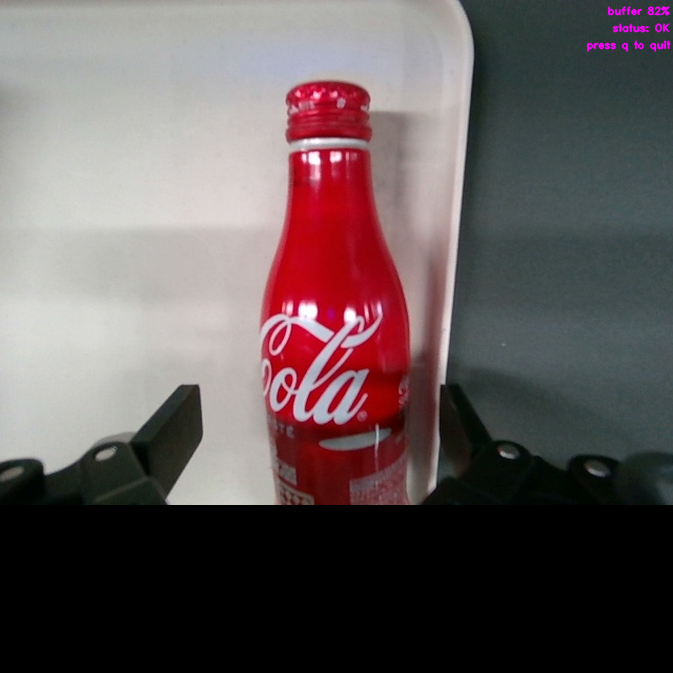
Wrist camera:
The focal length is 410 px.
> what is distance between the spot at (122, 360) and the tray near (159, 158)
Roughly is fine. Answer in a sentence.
A string stretched from the spot at (122, 360) to the tray near (159, 158) would measure 10 centimetres.
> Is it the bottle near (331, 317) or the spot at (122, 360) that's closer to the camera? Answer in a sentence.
Out of the bottle near (331, 317) and the spot at (122, 360), closest to the camera is the bottle near (331, 317).
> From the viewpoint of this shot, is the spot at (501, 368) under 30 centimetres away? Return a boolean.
True
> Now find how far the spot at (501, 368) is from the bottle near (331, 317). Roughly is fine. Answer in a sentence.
The distance separating the bottle near (331, 317) and the spot at (501, 368) is roughly 8 centimetres.
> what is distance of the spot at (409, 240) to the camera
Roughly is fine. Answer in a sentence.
From the lens, the spot at (409, 240) is about 16 centimetres away.
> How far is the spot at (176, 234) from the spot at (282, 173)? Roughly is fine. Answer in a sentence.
The distance of the spot at (176, 234) from the spot at (282, 173) is about 5 centimetres.
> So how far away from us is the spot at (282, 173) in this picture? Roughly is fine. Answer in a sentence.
The distance between the camera and the spot at (282, 173) comes out to 17 centimetres.
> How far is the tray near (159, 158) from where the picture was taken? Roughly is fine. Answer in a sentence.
The z-distance from the camera to the tray near (159, 158) is 17 centimetres.
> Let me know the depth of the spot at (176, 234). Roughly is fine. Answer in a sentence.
Along the camera's viewing axis, the spot at (176, 234) is 18 centimetres out.
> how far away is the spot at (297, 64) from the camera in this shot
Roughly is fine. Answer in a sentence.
In this image, the depth of the spot at (297, 64) is roughly 16 centimetres.
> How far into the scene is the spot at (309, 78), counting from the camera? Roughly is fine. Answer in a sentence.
Relative to the camera, the spot at (309, 78) sits at a depth of 16 centimetres.
